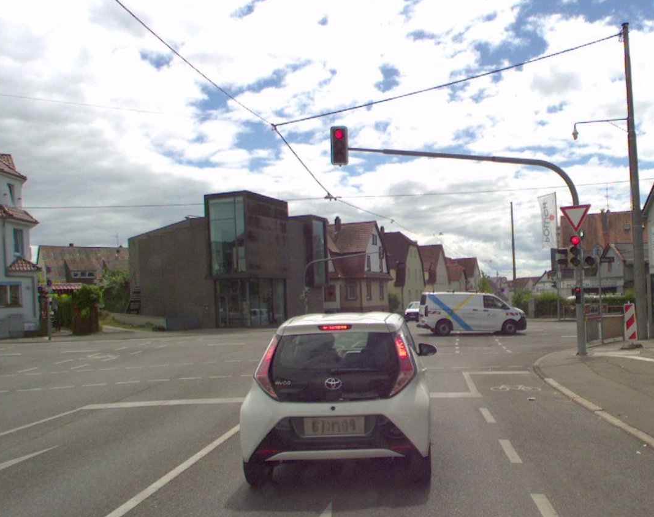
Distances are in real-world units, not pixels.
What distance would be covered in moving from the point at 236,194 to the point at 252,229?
2.65m

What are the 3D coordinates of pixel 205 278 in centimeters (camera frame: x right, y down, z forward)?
(-857, 155, 4604)

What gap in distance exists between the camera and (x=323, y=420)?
489 centimetres

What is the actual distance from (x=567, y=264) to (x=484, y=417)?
243 feet

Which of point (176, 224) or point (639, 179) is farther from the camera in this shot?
point (176, 224)

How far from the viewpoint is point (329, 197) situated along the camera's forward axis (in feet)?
101

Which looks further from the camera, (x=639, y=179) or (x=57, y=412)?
(x=639, y=179)

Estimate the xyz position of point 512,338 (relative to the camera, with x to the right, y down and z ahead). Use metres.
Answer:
(7.95, 3.35, 23.98)

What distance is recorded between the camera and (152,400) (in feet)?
35.1

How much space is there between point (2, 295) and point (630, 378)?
38826mm

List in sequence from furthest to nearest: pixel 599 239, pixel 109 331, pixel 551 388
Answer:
pixel 599 239, pixel 109 331, pixel 551 388

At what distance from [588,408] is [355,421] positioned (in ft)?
15.5

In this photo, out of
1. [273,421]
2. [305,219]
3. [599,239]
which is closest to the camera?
[273,421]

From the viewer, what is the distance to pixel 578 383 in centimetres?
990

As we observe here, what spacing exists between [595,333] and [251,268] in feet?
94.0

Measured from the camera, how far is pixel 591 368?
11.5 m

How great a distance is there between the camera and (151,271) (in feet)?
169

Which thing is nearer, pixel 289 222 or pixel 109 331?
pixel 109 331

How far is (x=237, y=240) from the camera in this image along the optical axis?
146 ft

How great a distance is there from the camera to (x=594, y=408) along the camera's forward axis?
777 centimetres

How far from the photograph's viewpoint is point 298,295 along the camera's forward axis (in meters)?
50.8

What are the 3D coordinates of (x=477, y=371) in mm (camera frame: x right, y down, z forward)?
(3410, 2488, 12724)

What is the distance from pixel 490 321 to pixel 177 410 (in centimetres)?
1950
